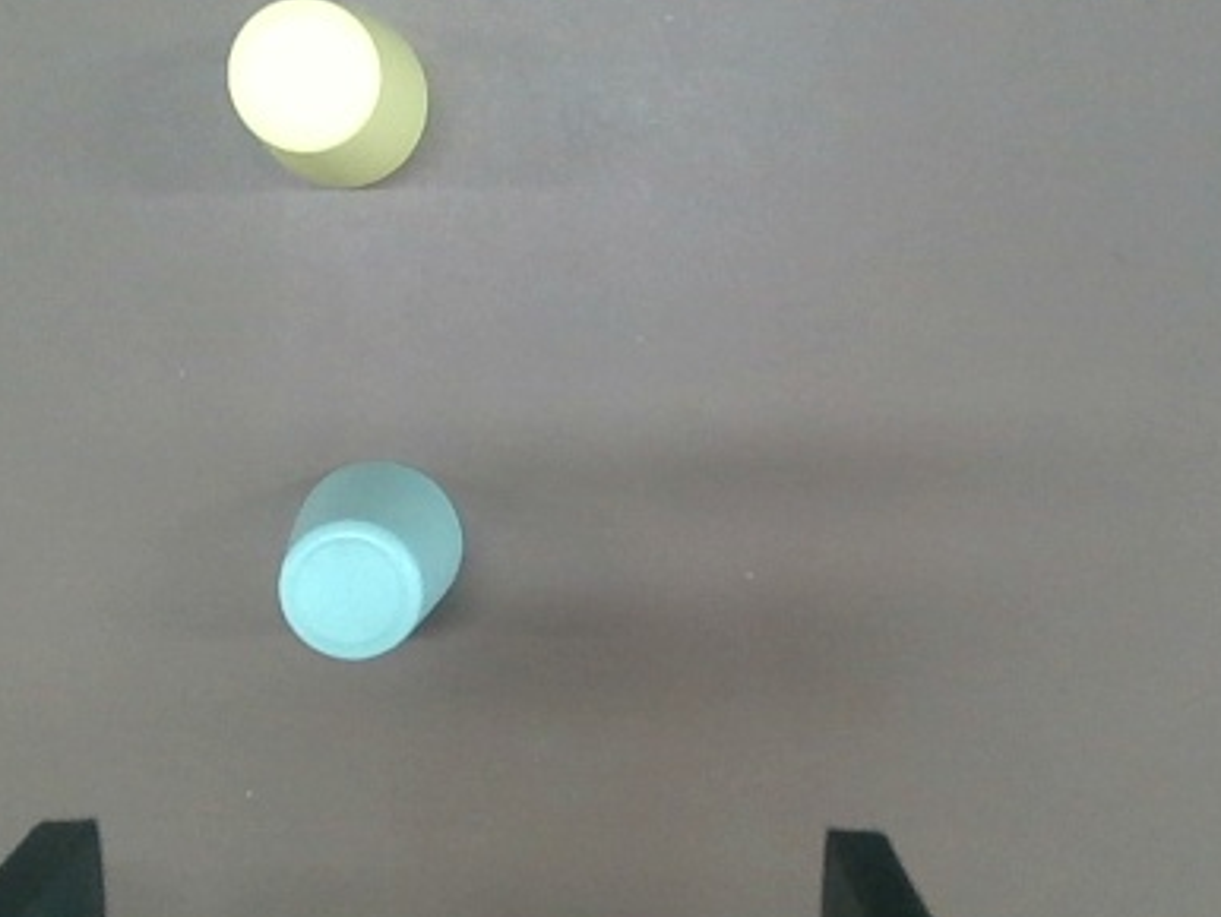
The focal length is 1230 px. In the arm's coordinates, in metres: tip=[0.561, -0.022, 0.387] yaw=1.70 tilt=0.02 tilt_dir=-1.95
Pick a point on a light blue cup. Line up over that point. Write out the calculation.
Light blue cup: pixel (374, 548)
Where the gripper would land: (538, 453)
Gap right in the picture: about -0.062 m
Gap up in the picture: about -0.024 m
Picture right, in the arm's axes = (cos(yaw), sin(yaw)) = (cos(1.70), sin(1.70)) = (-0.129, 0.992)
Picture up, in the arm's axes = (-sin(yaw), cos(yaw)) = (-0.992, -0.129)
Move = gap right * picture right + gap up * picture up = -0.062 * (-0.129, 0.992) + (-0.024) * (-0.992, -0.129) = (0.032, -0.058) m
New position = tip + move = (0.561, -0.022) + (0.032, -0.058) = (0.593, -0.080) m
Length of the move = sqrt(0.032^2 + (-0.058)^2) = 0.066 m
Lined up already (within 0.02 m)? 0.066 >= 0.02, so no
